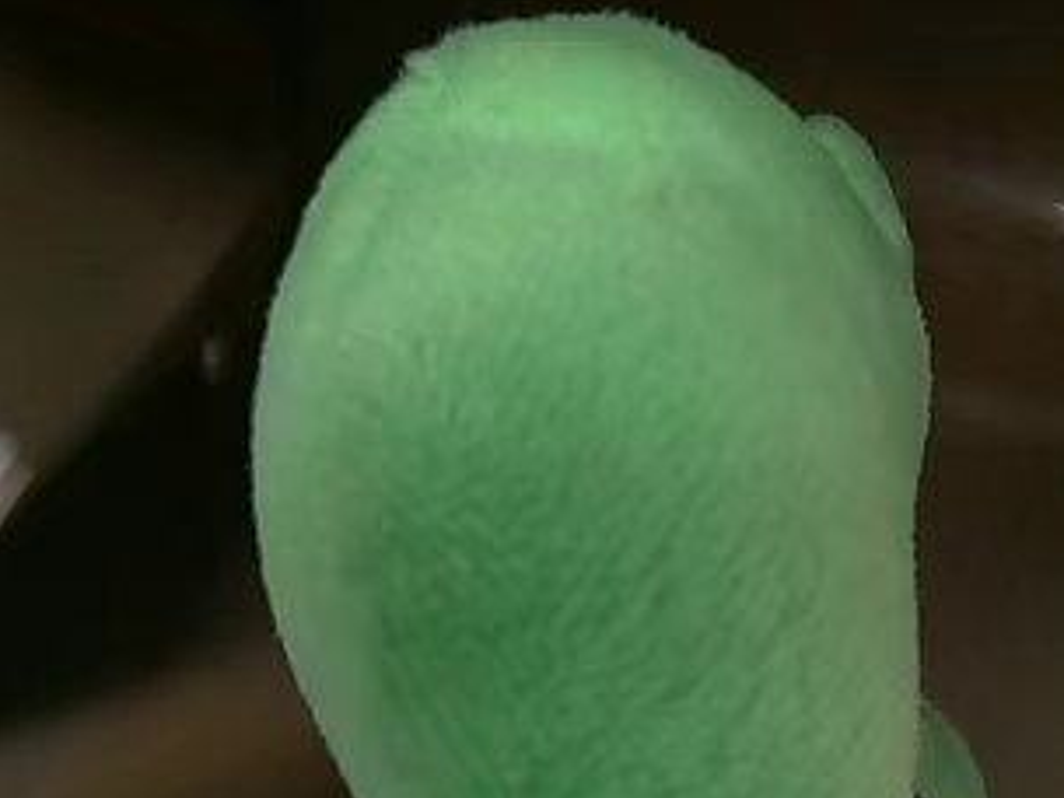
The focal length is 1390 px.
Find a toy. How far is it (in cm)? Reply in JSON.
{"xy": [600, 572], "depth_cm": 5.4}
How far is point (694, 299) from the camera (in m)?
0.056
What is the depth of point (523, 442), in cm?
5.3
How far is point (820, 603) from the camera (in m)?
0.055
